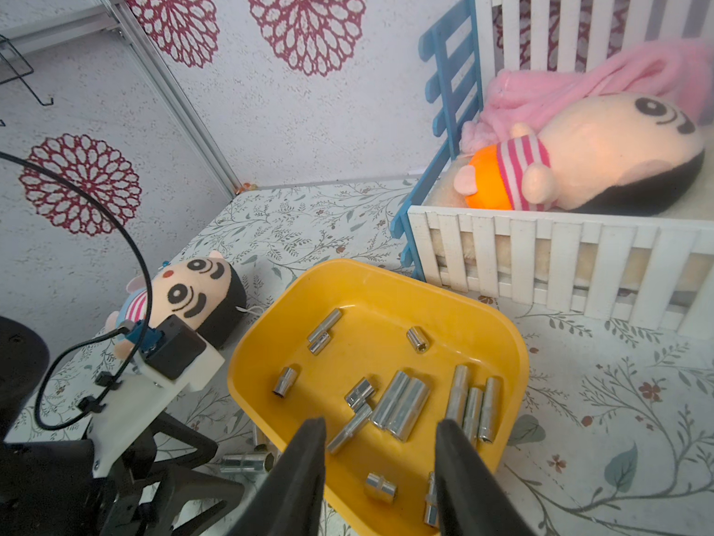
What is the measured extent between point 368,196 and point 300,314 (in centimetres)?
27.4

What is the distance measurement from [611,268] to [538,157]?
0.101 meters

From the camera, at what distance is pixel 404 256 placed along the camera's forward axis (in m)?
0.332

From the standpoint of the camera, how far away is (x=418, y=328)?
1.040ft

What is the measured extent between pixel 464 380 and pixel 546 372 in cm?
6.8

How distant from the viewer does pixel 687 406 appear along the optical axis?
205 mm

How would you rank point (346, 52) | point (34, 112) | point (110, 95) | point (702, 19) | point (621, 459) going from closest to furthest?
1. point (621, 459)
2. point (702, 19)
3. point (346, 52)
4. point (34, 112)
5. point (110, 95)

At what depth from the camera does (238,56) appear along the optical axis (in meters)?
0.599

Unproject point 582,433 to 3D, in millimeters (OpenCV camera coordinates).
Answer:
(165, 112, 219)

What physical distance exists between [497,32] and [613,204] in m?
0.278

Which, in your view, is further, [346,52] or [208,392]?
[346,52]

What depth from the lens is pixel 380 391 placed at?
0.982 feet

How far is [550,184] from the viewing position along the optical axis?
0.233 metres

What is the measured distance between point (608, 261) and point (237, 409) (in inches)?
14.78

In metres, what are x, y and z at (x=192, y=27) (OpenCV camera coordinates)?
(-0.308, -0.424, 0.599)

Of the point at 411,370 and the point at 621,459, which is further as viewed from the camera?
the point at 411,370

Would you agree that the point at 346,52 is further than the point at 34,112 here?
No

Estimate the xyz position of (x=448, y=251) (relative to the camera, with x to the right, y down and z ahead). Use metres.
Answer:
(0.094, -0.016, 0.310)

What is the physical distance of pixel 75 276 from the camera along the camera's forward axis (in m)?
0.613

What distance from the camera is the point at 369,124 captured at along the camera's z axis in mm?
576

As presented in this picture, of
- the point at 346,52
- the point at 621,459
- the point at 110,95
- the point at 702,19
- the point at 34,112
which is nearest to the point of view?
the point at 621,459

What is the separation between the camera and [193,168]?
0.779 m

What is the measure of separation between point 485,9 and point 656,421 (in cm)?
43.5
